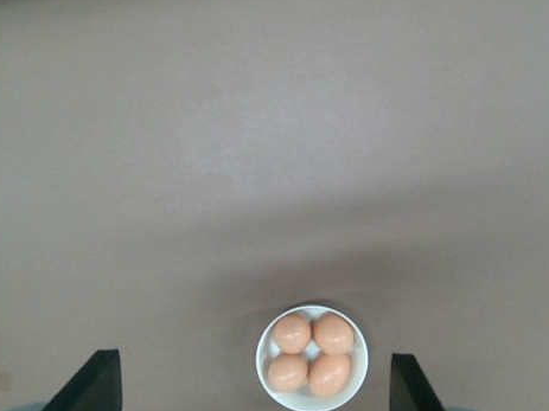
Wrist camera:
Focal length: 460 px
The true width of the egg @ (330,371) is 4.3 cm.
The camera is separated from the bowl @ (301,400) by 50.5 cm.
Along the camera's viewing axis, the egg @ (330,371) is 49.0 cm out.
